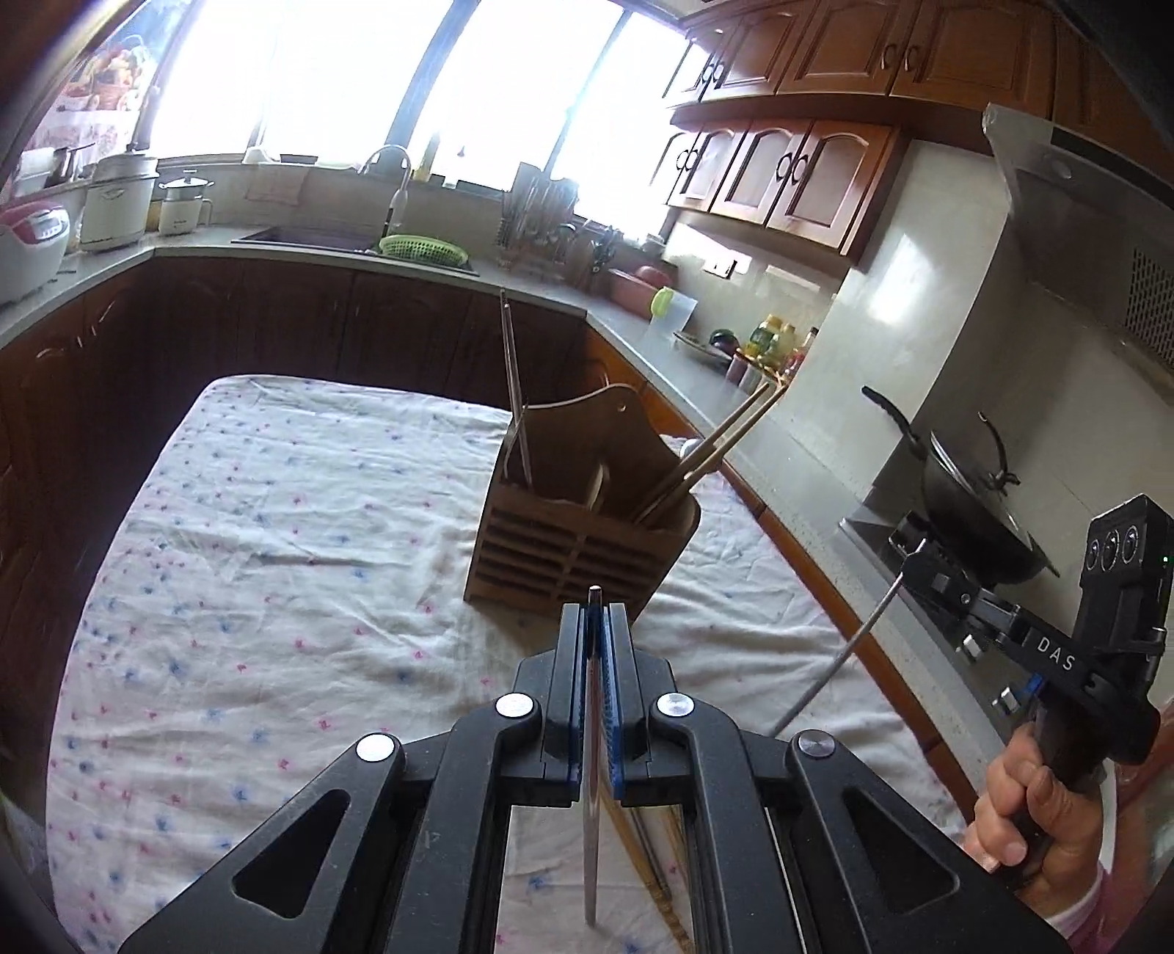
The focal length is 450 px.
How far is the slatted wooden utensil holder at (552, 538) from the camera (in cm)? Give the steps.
Physical size ~ 14.5 cm
Opposite edges: (490, 480), (696, 526)
Apparent size = sqrt((696 - 490)**2 + (526 - 480)**2) = 211 px
Distance = focal length * physical size / apparent size = 450 * 14.5 / 211 = 30.9 cm
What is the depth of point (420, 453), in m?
0.478
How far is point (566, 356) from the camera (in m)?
1.374
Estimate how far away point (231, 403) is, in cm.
40.2
